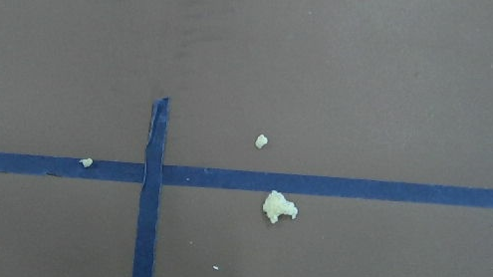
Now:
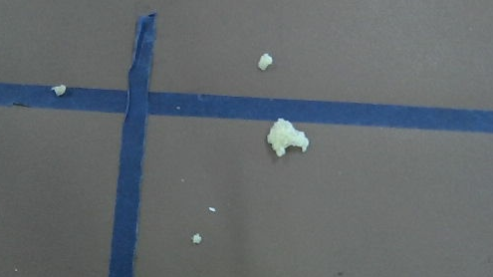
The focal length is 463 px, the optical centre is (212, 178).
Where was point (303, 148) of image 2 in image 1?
[292, 216]
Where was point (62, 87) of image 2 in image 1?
[89, 160]
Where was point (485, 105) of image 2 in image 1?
[444, 180]
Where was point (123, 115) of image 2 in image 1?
[140, 184]
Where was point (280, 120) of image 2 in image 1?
[273, 191]
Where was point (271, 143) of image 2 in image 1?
[266, 212]
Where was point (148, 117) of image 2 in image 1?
[162, 186]
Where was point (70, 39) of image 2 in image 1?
[95, 118]
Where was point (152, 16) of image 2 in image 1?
[166, 100]
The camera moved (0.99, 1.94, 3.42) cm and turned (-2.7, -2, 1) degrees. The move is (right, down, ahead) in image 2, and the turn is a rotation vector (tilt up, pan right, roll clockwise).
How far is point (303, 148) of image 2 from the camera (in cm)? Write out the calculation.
Same point in image 1: (292, 216)
Lens distortion: small
With the camera's turn undone = (292, 216) rotated by (2.7, 2, -1) degrees = (309, 193)
Shift in y = 193 - 148 = 45 px
Pixels from centre = 193 - 178 = 15 px
Depth = (focal length * move down - pixels from centre * move ahead) / shift = (463 * 1.94 - 15 * 3.42) / 45 = (898.22 - 51.3) / 45 = 846.92 / 45 = 18.8 cm
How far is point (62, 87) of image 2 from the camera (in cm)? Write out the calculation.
Same point in image 1: (89, 160)
Lens distortion: small
With the camera's turn undone = (89, 160) rotated by (2.7, 2, -1) degrees = (105, 140)
Shift in y = 140 - 87 = 53 px
Pixels from centre = 140 - 178 = -38 px
Depth = (focal length * move down - pixels from centre * move ahead) / shift = (463 * 1.94 - (-38) * 3.42) / 53 = (898.22 - (-129.96)) / 53 = 1028.18 / 53 = 19.4 cm
